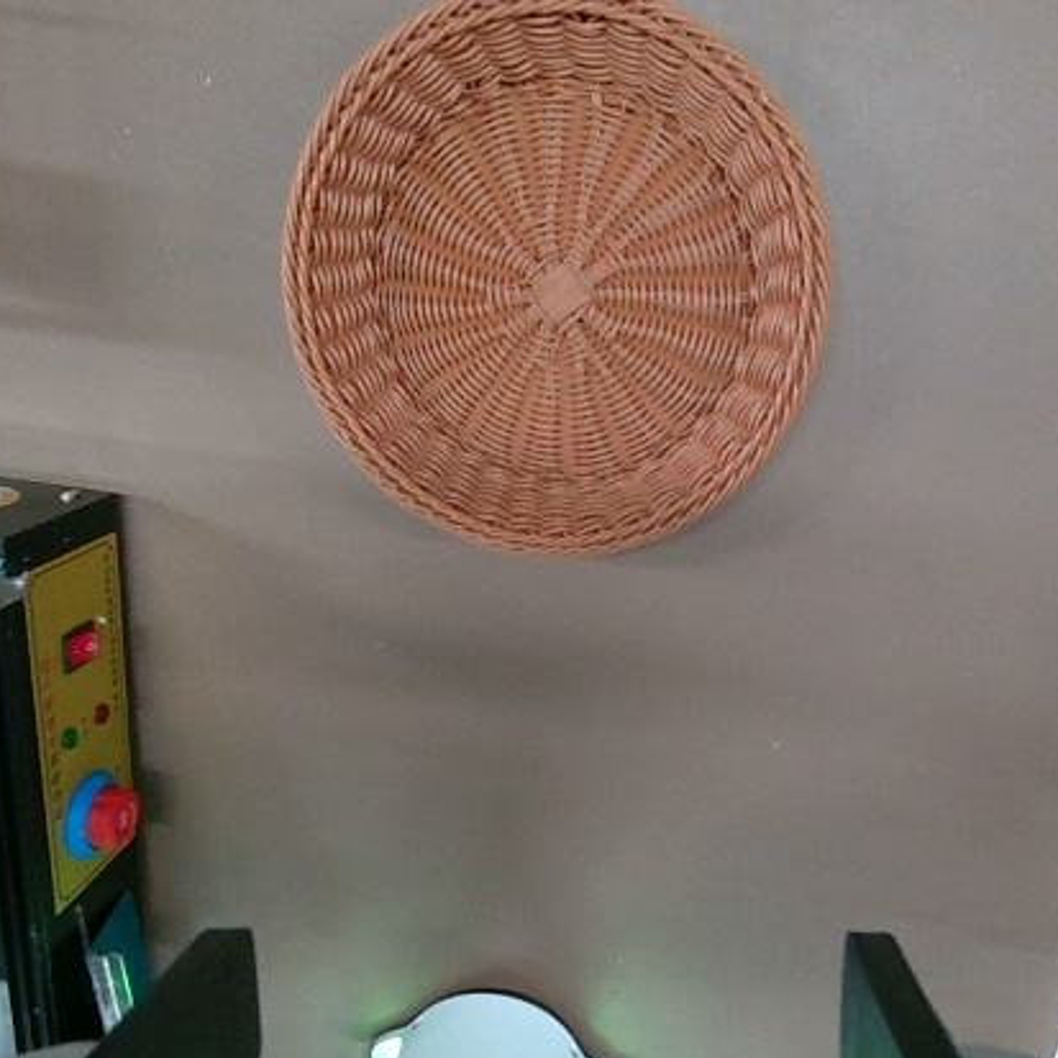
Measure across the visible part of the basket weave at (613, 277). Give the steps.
Actual span ≈ 29.1 cm
Edge pixels: (285, 277), (828, 277)
Apparent span = 828 - 285 = 543 px
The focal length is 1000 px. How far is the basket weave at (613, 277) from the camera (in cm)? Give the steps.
Depth = focal length * actual span / apparent span = 1000 * 29.1 / 543 = 53.6 cm
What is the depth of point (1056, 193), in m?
0.545
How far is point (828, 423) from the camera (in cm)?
59.7
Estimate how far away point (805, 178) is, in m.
0.503
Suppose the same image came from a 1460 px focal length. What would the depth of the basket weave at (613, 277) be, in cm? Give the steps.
Depth = focal length * actual span / apparent span = 1460 * 29.1 / 543 = 78.2 cm
